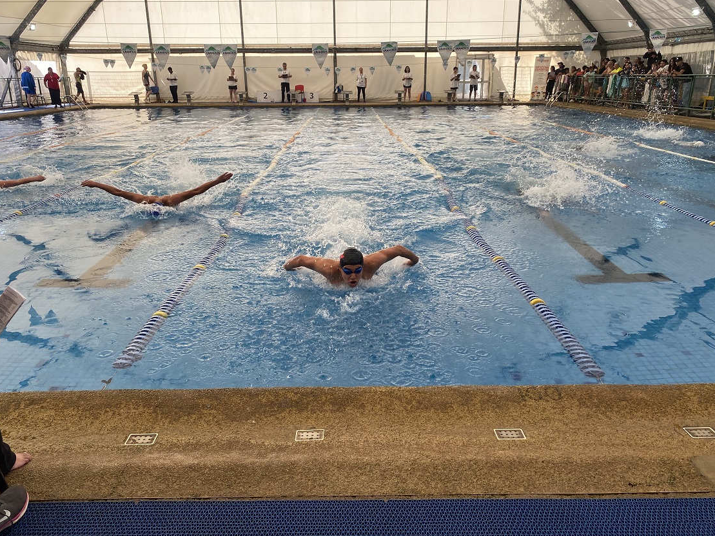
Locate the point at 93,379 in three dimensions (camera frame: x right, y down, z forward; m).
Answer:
(-1.65, 0.70, 3.25)

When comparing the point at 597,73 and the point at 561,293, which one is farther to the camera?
the point at 597,73

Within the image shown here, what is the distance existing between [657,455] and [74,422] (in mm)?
2580

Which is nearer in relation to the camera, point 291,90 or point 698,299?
point 698,299

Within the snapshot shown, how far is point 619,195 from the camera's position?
7.35 m

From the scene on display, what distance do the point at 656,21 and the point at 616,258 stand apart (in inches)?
768

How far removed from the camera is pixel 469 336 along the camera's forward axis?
3.72m

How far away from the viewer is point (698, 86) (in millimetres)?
14650

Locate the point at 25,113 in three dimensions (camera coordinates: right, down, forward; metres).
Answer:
(-11.84, -5.51, 18.39)

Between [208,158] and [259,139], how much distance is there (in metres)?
3.00

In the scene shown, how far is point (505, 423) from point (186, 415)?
1515 mm

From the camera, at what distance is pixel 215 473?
2.07m

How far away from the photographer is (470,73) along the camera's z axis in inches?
972

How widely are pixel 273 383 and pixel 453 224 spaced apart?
3548mm

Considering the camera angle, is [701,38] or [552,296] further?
[701,38]

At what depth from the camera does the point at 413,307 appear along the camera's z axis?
13.5ft

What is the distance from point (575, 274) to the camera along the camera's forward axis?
15.4 feet

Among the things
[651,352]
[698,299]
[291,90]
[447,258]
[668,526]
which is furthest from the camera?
[291,90]

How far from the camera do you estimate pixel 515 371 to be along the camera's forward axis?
11.0ft

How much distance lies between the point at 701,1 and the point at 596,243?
51.9ft

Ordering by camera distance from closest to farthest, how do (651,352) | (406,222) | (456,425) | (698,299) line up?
(456,425) → (651,352) → (698,299) → (406,222)

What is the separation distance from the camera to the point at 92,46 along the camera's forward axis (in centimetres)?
2484

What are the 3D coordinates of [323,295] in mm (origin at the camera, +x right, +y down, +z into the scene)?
(-282, 224, 4287)
